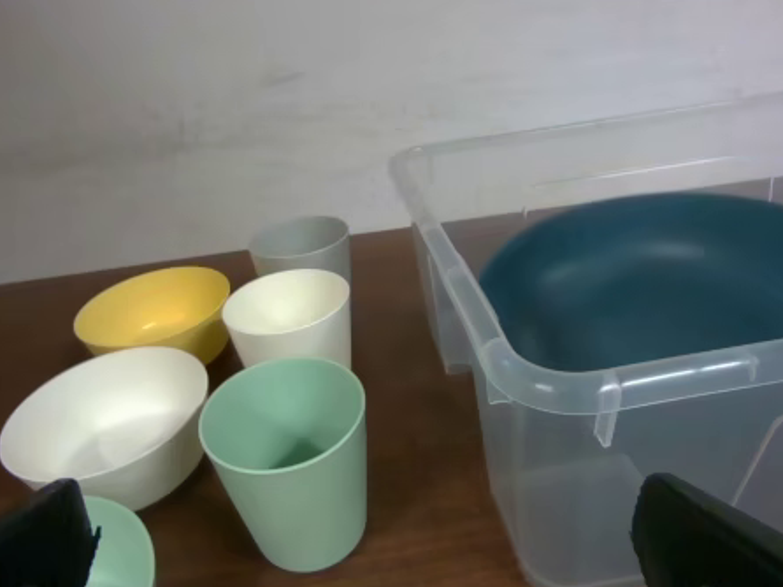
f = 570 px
> How far across, left or right, is the blue bowl located at (657, 276) from the jaws?
1) right 192 millimeters 2) left 192 millimeters
1)
> Current distance from fingertips to the container located at (782, 420)?
1) 84 millimeters 2) 170 millimeters
2)
> hmm, the green cup located at (283, 426)... left of my hand or right?
1) right 2) left
2)
> Quick one: depth of the blue bowl located at (657, 276)?
1) 379 millimeters 2) 786 millimeters
1)
> Project the fingertip-to-green cup located at (283, 426) vector onto the approach axis: how long is it?
1) 40 millimeters 2) 168 millimeters 3) 19 millimeters 4) 82 millimeters
2)
